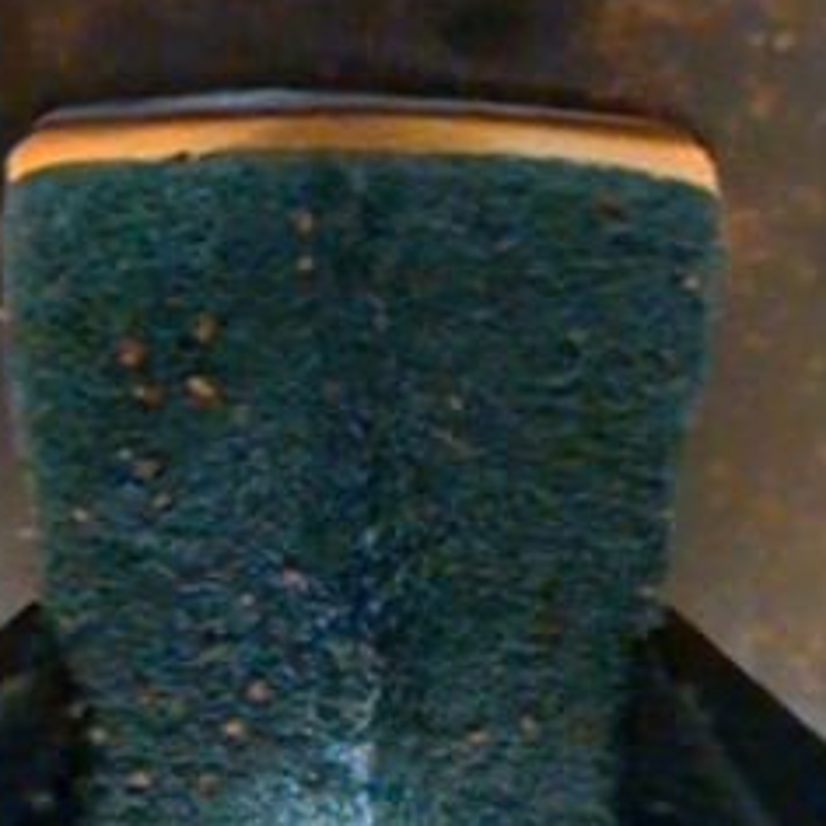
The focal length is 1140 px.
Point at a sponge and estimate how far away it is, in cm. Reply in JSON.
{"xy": [358, 306], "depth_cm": 8.0}
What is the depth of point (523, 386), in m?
0.08
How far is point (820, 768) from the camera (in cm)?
6.5
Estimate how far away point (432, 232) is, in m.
0.08
